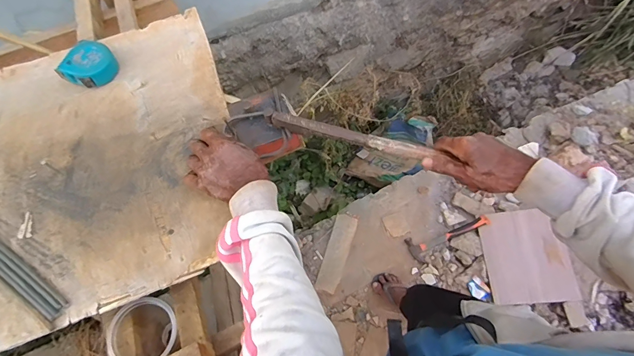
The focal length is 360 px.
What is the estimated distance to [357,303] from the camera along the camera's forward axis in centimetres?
140.1

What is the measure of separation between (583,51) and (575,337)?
2.656m

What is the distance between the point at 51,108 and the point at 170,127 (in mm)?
227

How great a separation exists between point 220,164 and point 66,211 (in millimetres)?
257

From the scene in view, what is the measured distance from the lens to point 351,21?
163.5 centimetres

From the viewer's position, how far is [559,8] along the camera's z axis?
2159 mm

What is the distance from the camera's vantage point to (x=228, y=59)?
1528mm

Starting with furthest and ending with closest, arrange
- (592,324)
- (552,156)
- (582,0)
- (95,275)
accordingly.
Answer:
(582,0), (552,156), (592,324), (95,275)

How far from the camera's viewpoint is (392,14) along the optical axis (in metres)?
1.707

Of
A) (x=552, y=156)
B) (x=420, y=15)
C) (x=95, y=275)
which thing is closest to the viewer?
(x=95, y=275)

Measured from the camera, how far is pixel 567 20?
2.238 metres

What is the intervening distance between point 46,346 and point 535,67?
305.7 centimetres

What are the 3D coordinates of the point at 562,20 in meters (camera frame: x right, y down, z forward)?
(1.520, -0.976, 2.242)

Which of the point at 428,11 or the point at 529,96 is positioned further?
the point at 529,96

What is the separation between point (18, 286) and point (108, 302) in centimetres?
13.3

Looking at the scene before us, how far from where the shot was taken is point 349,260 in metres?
1.464

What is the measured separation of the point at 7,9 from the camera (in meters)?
1.082

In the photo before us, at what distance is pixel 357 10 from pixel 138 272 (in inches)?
58.95

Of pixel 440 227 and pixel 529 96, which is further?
pixel 529 96

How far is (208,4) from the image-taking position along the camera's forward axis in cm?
135.2

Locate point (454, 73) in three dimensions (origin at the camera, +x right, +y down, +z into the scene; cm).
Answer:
(83.5, -63.3, 219.2)

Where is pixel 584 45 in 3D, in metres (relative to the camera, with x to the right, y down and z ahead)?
(1.692, -0.840, 2.288)
